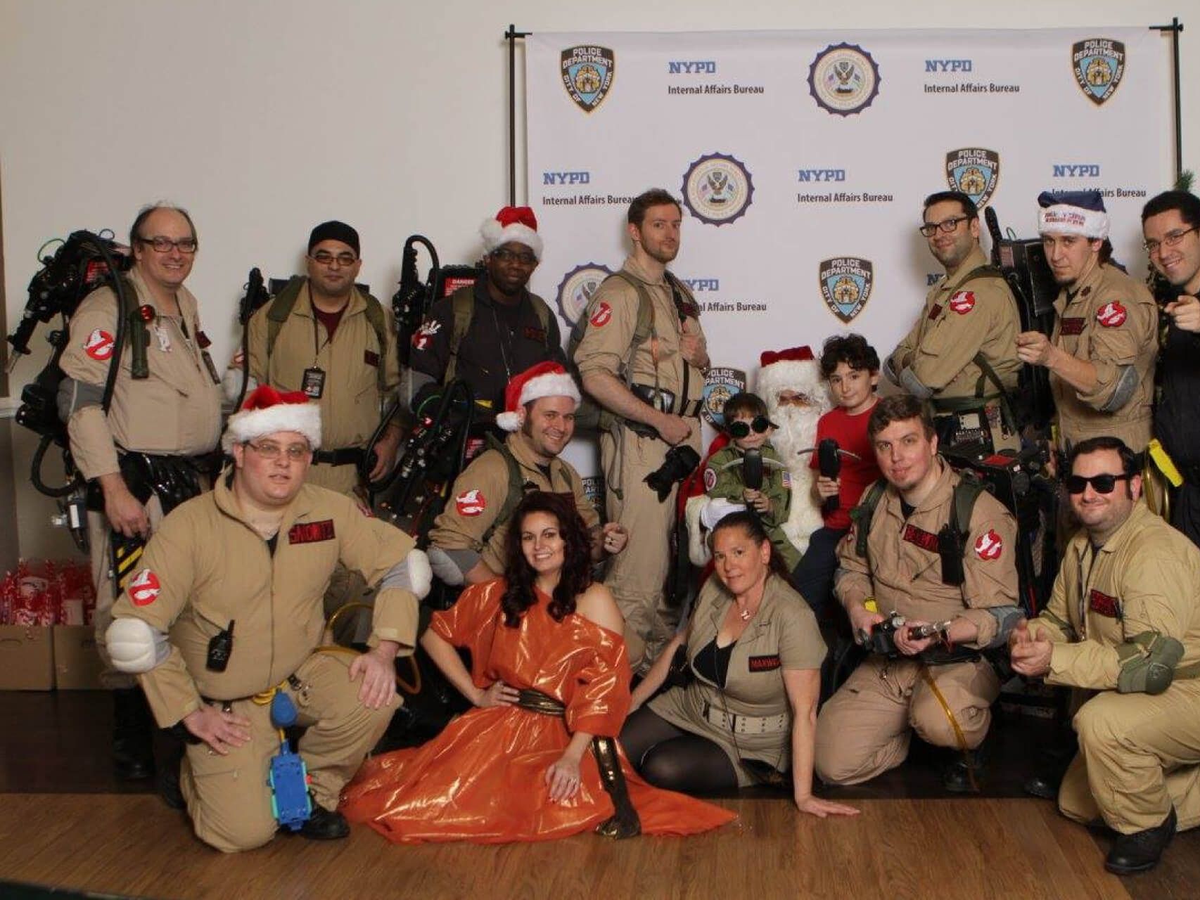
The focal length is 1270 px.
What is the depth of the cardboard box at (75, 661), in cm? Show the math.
Opposite edges: (78, 625), (78, 690)
Real size ≈ 29.0 cm
Size in the image = 690 − 625 = 65 px
Distance from the camera = focal length × real size / size in the image = 1270 × 29.0 / 65 = 566.6 cm
